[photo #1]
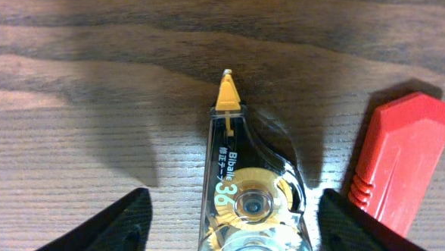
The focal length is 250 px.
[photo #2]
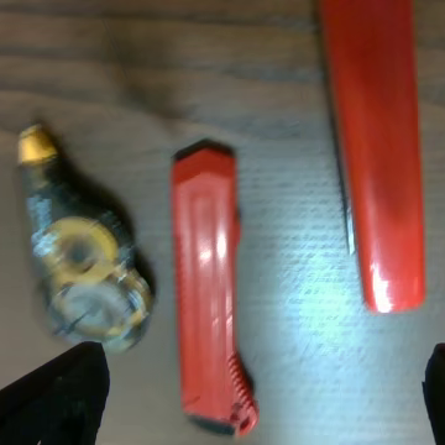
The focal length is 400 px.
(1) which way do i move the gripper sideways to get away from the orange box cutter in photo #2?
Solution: left
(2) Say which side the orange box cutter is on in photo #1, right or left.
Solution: right
